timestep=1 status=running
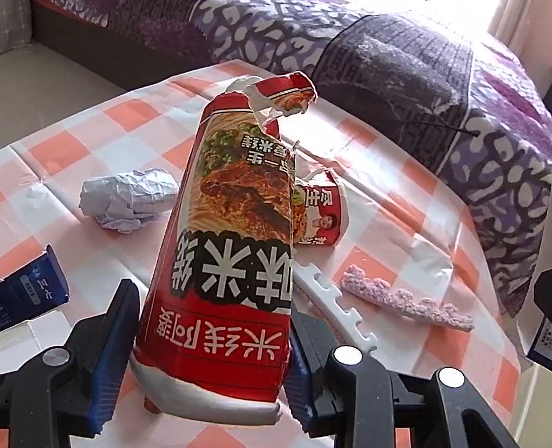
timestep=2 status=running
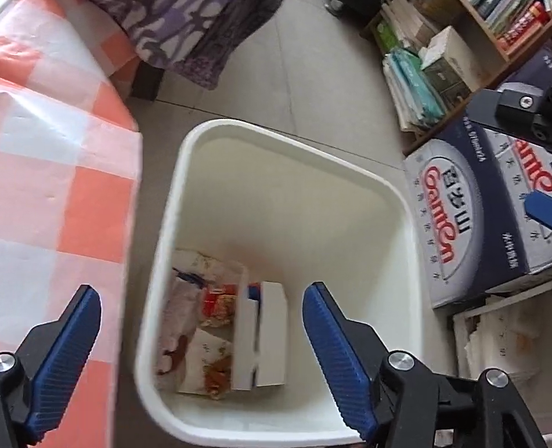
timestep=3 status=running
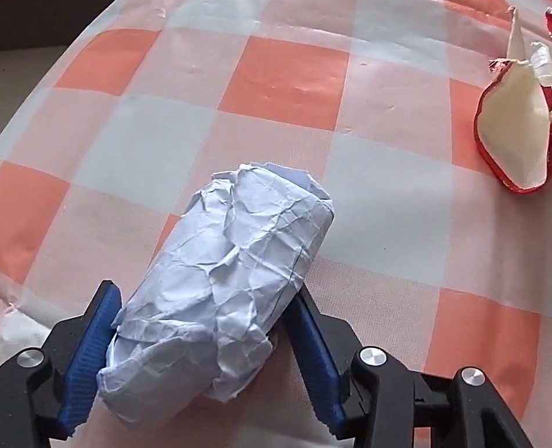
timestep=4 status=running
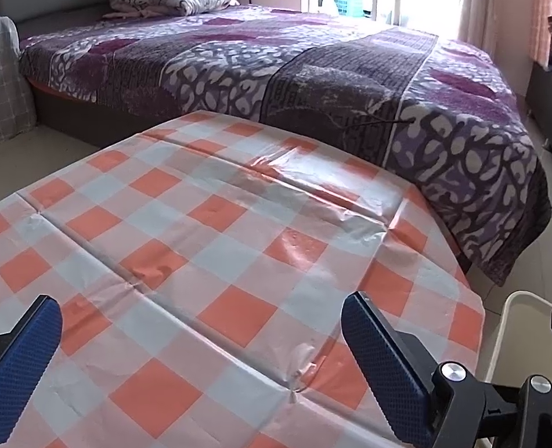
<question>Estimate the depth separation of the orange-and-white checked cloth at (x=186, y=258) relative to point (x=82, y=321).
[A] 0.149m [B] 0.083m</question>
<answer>[B] 0.083m</answer>
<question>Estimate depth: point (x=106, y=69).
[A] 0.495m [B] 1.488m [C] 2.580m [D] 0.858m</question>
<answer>[D] 0.858m</answer>
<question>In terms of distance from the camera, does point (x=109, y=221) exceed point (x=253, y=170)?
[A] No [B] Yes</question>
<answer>[A] No</answer>
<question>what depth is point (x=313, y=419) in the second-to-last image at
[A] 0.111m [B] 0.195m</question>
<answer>[A] 0.111m</answer>
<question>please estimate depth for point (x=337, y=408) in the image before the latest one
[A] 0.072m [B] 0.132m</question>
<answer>[A] 0.072m</answer>
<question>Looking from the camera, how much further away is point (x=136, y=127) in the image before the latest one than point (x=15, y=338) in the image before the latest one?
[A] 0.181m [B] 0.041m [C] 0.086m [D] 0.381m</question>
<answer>[B] 0.041m</answer>
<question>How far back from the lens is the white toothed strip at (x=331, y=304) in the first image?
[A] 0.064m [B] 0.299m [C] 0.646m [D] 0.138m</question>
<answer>[B] 0.299m</answer>
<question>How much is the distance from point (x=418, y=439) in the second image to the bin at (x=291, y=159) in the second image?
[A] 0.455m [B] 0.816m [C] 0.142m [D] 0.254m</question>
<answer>[D] 0.254m</answer>
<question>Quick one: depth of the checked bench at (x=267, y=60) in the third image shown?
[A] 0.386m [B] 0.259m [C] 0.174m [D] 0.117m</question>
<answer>[C] 0.174m</answer>
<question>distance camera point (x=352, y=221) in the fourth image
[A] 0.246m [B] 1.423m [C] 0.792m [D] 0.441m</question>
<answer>[D] 0.441m</answer>
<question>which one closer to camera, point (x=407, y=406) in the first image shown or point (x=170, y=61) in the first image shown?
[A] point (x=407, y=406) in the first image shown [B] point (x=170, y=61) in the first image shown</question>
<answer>[A] point (x=407, y=406) in the first image shown</answer>
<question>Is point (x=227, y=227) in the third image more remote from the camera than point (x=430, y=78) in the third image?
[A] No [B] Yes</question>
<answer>[A] No</answer>
